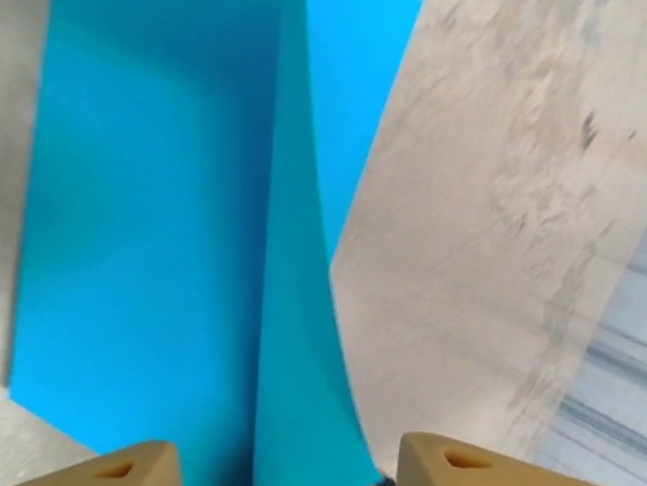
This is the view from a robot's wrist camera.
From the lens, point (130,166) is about 114 millimeters away.
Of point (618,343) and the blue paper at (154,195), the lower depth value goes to the blue paper at (154,195).
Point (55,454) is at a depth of 128 millimeters.
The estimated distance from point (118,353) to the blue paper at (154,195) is 39 millimeters.
